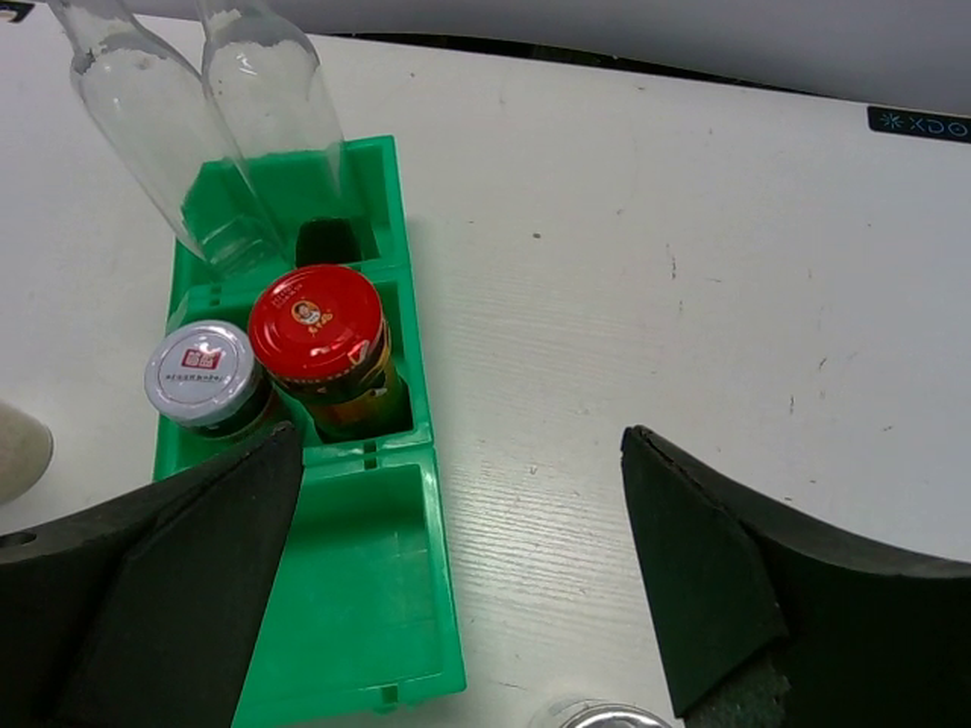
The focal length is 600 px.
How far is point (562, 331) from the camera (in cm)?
44.4
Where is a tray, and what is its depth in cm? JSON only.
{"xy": [358, 633], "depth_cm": 35.2}
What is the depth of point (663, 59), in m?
0.597
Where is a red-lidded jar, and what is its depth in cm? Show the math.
Location: (319, 326)
Edges: (270, 373), (389, 337)
Size in pixels = √((389 − 270)² + (373 − 337)²) = 124 px
True size ≈ 6.1 cm
Depth = focal length × true size ÷ size in pixels = 600 × 6.1 ÷ 124 = 29.5 cm
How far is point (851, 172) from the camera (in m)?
0.509
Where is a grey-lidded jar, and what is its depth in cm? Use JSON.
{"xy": [207, 382], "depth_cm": 32.1}
